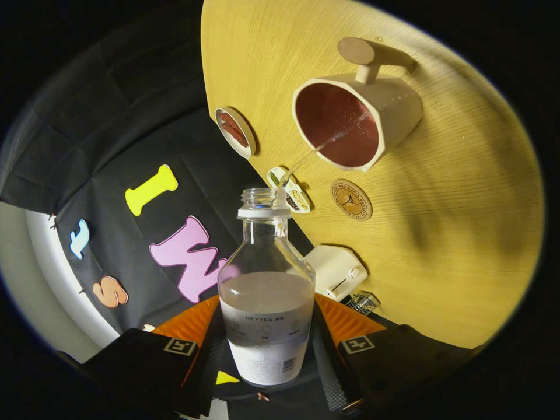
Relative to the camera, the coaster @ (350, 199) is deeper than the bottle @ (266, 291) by 251 mm.
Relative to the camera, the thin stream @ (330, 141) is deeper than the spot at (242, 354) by 69 mm.
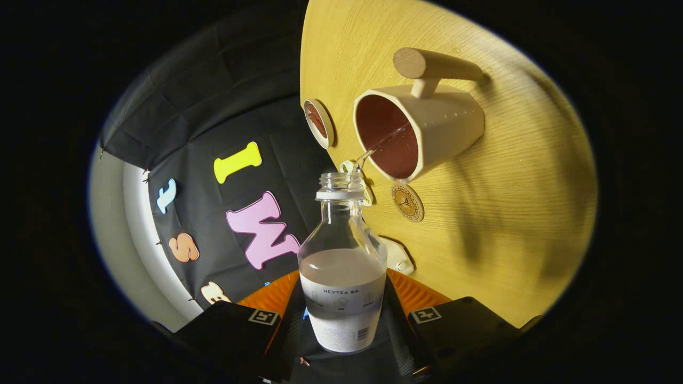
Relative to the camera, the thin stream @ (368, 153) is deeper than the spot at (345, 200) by 51 mm.
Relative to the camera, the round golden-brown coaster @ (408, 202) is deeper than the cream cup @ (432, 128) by 247 mm.
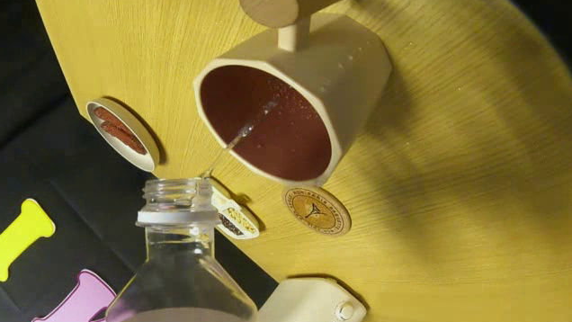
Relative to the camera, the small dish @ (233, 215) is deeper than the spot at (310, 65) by 372 mm.
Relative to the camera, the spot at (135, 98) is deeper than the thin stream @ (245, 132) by 259 mm.
